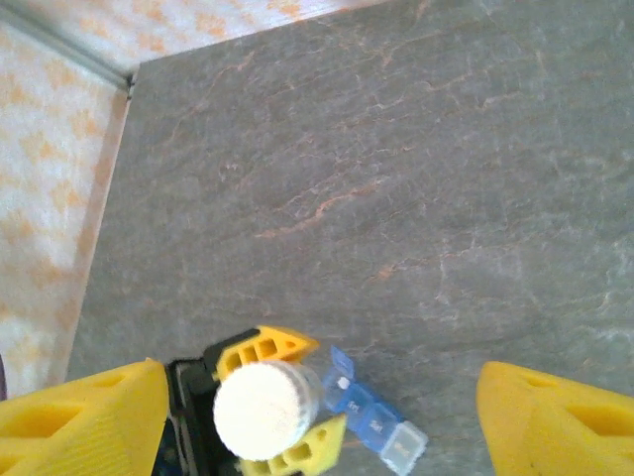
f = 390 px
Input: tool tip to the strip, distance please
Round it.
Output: 32 centimeters
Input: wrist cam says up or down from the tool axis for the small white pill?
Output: down
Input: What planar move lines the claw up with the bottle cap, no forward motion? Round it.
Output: left by 3 centimeters; down by 7 centimeters
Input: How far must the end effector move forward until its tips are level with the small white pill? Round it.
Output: 23 centimeters
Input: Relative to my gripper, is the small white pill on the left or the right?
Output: right
